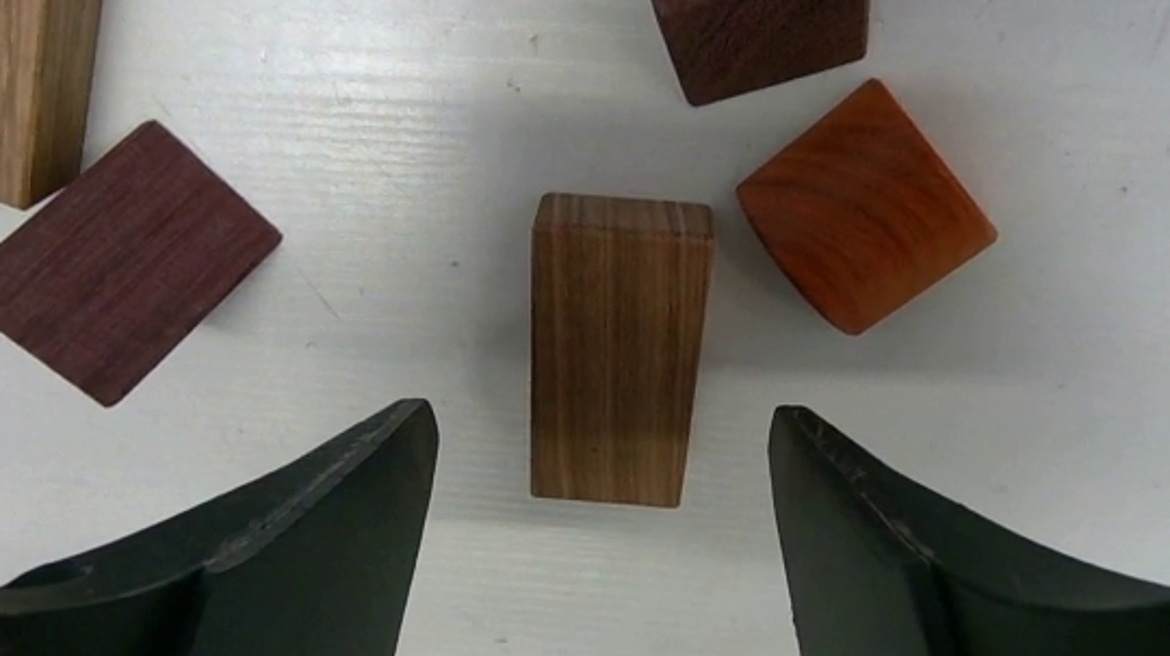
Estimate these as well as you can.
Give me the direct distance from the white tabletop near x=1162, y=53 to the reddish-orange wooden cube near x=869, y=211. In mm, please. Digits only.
54
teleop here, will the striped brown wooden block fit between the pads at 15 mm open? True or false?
False
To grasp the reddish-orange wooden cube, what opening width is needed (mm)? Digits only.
29
